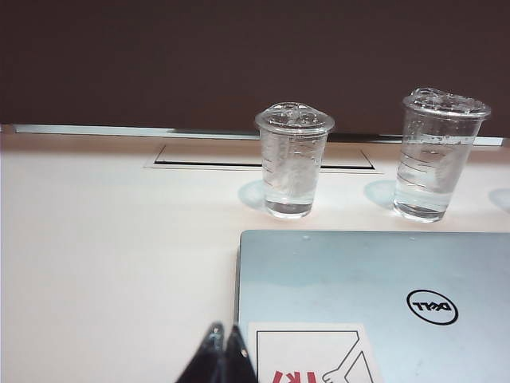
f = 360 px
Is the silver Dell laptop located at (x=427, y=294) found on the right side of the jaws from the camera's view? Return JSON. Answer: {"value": true}
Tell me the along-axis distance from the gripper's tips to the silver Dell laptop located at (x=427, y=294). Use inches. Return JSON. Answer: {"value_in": 6.8}
